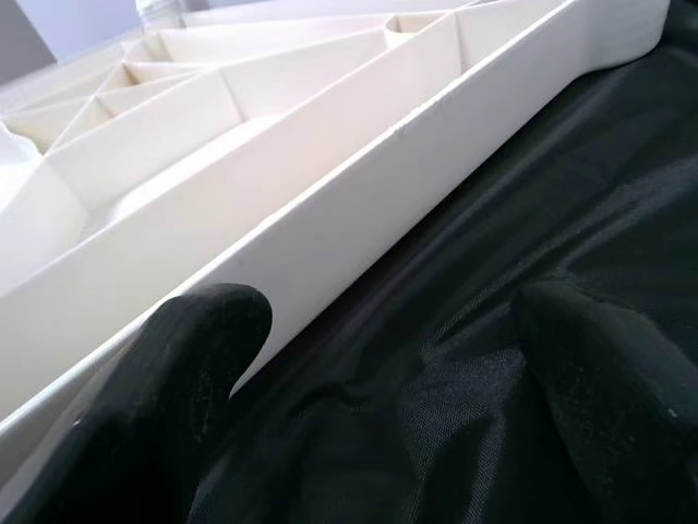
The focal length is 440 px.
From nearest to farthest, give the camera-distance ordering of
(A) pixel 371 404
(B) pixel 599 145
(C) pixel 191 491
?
(C) pixel 191 491 < (A) pixel 371 404 < (B) pixel 599 145

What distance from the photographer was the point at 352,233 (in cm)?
11.1

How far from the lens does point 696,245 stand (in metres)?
0.107

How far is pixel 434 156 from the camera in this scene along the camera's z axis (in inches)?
4.82

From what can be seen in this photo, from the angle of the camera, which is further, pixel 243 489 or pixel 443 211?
pixel 443 211

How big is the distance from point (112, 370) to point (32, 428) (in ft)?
0.069

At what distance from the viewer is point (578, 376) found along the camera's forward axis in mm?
74

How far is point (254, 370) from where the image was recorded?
0.108 meters

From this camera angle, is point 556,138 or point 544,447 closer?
point 544,447

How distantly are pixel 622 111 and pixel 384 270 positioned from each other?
10.8 cm

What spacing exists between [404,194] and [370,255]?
1.9 centimetres

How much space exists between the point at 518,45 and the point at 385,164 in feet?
0.193

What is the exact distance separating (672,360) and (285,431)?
0.077 metres

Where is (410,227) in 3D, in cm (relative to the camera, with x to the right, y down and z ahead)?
(1.8, -0.8, 12.9)

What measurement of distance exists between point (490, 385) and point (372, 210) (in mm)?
50

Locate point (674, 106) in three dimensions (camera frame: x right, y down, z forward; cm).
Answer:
(11.3, -5.1, 15.2)

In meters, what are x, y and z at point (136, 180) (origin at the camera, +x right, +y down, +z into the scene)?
(-0.107, -0.038, 0.222)

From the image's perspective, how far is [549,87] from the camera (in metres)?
0.157

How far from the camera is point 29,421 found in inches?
2.75

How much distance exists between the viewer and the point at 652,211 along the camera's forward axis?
0.117 metres

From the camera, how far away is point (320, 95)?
14.8 cm

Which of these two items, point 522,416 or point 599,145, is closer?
point 522,416

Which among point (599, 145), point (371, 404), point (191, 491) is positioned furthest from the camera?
point (599, 145)
